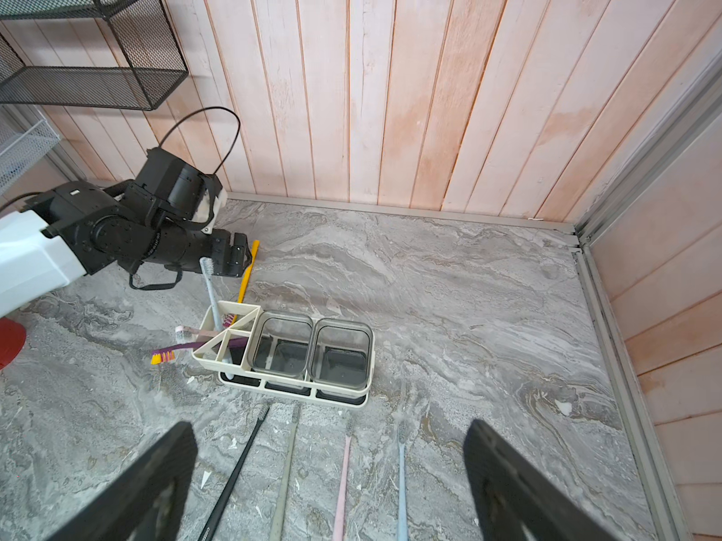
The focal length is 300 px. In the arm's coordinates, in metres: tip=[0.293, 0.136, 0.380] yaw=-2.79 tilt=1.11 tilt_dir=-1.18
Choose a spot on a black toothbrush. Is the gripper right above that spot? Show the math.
Black toothbrush: at (239, 464)
Where the gripper would land: (355, 493)
Error right in the image ≈ -0.157 m
Error up in the image ≈ 0.030 m
Image right, in the arm's axes = (cos(yaw), sin(yaw)) = (cos(-2.79), sin(-2.79)) = (-0.939, -0.344)
Image up, in the arm's axes = (-sin(yaw), cos(yaw)) = (0.344, -0.939)
Move = error right × image right + error up × image up = -0.157 × (-0.939, -0.344) + 0.030 × (0.344, -0.939) = (0.158, 0.026) m
Target = tip + move = (0.293, 0.136) + (0.158, 0.026) = (0.451, 0.162) m
Length of the move = √(0.158² + 0.026²) = 0.160 m
Lined up (within 0.02 m)? 0.160 ≥ 0.02, so no
